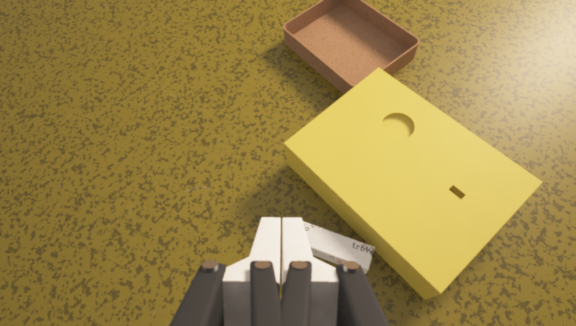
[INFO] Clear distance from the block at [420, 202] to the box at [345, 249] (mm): 5
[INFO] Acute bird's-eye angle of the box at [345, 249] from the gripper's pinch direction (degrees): 22
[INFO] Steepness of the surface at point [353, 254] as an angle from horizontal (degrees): 0
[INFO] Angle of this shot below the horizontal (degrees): 62
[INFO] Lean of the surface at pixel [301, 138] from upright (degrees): 90
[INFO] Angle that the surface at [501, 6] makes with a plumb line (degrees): 90
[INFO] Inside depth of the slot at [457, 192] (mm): 8
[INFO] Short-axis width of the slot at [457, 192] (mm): 6
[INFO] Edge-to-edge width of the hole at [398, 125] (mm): 30
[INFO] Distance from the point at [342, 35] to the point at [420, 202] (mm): 249
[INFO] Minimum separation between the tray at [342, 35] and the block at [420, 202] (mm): 5
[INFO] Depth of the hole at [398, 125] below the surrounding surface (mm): 4
